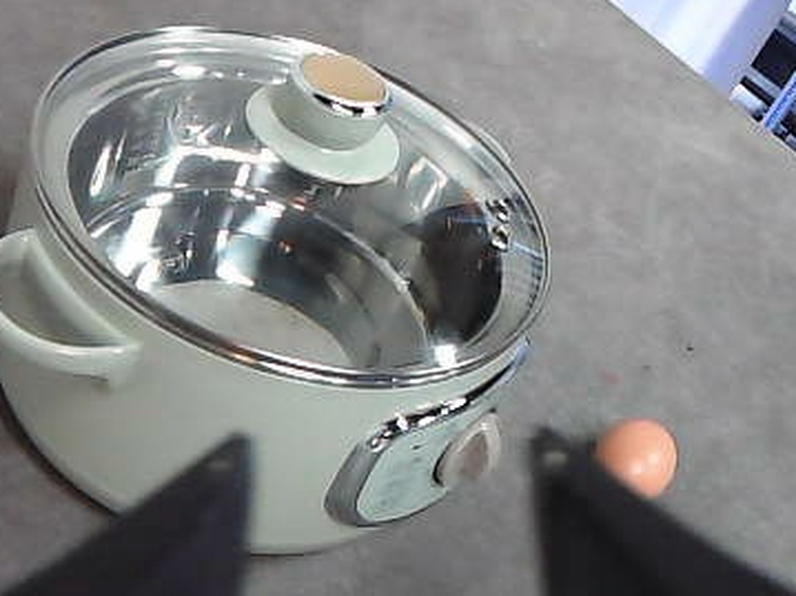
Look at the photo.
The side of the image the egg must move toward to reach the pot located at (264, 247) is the left.
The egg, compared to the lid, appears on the right side in the image.
